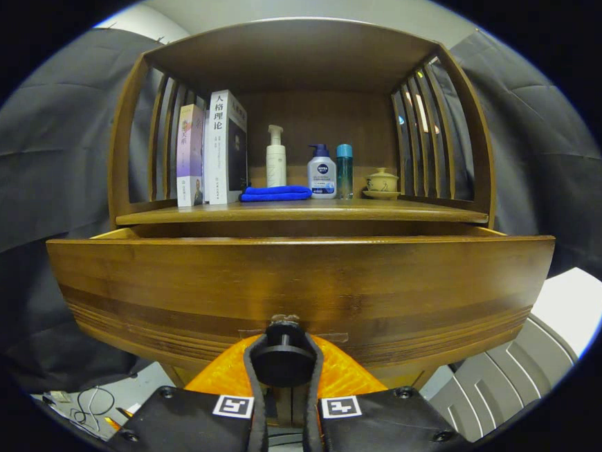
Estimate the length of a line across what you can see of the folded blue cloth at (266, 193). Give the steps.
Actual size: about 13.2 cm
Edges: (241, 194), (311, 192)
Size in the image = sqrt((311 - 241)^2 + (194 - 192)^2) = 70 px
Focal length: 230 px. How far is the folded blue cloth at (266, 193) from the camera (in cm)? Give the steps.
Depth = focal length * actual size / size in the image = 230 * 13.2 / 70 = 43.4 cm
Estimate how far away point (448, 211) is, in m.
0.243
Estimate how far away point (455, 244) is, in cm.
12.5
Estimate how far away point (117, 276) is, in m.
0.149
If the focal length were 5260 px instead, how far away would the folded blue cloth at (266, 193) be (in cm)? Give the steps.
Depth = focal length * actual size / size in the image = 5260 * 13.2 / 70 = 991.9 cm
